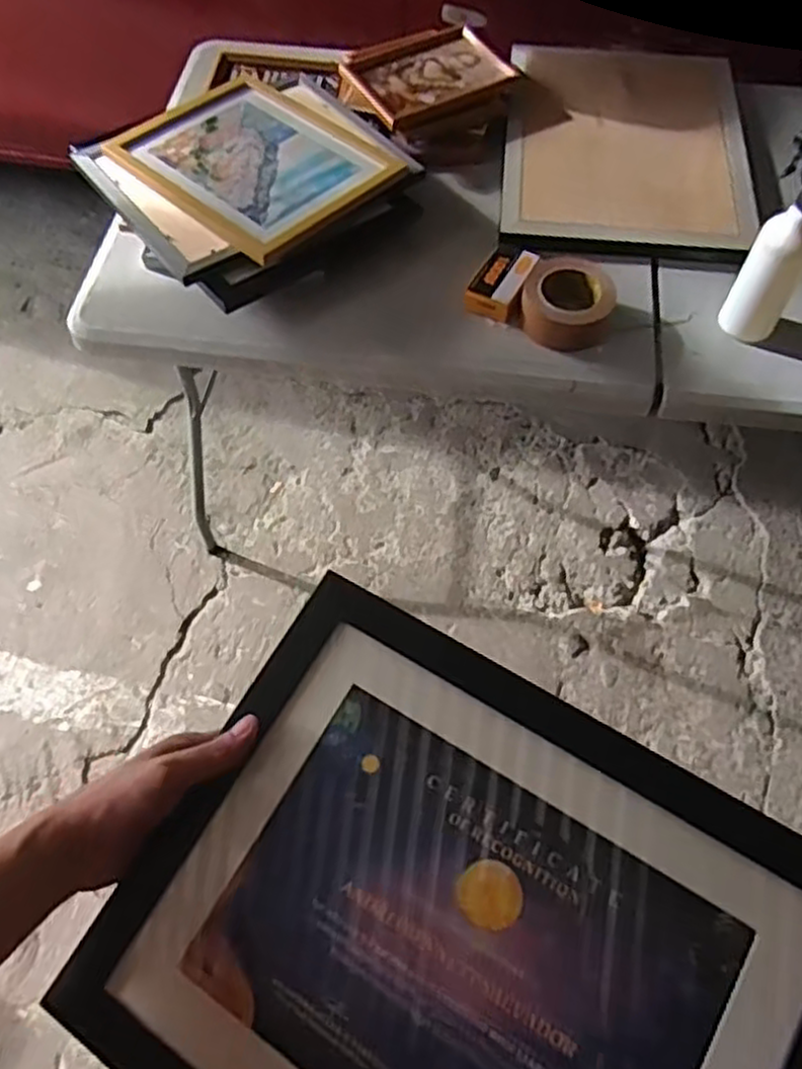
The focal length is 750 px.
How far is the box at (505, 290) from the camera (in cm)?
98.9
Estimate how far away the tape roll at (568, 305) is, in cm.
96.4
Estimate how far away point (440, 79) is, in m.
1.148
